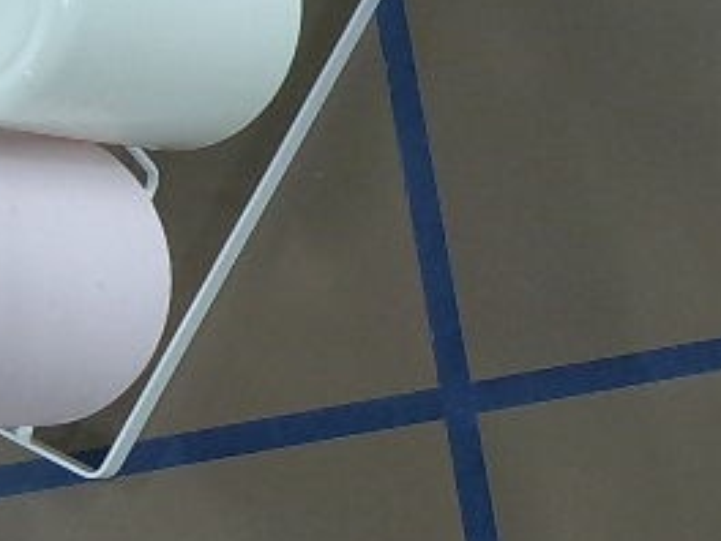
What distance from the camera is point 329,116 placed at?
16.25 inches

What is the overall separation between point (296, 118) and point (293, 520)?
12.7 cm

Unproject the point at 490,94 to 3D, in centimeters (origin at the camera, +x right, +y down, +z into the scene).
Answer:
(4.2, -5.7, 40.8)

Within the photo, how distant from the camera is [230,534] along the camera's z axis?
39.5 cm

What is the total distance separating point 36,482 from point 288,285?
0.098 m

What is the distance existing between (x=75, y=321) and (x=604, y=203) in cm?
18.1

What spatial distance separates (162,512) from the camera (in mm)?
398

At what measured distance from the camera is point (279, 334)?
0.403 meters

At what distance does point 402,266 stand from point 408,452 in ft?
0.191

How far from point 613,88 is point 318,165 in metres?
0.098

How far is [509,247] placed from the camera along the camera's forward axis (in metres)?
0.399

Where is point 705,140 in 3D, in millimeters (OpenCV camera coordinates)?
(110, -41, 397)

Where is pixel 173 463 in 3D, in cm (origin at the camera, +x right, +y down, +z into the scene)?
(-5.8, 6.0, 40.1)

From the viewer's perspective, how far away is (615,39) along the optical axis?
0.406m

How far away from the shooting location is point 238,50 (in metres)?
0.306

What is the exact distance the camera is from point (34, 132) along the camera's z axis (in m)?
0.290

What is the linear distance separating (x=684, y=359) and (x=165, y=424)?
16.3 centimetres

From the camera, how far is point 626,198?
397 millimetres
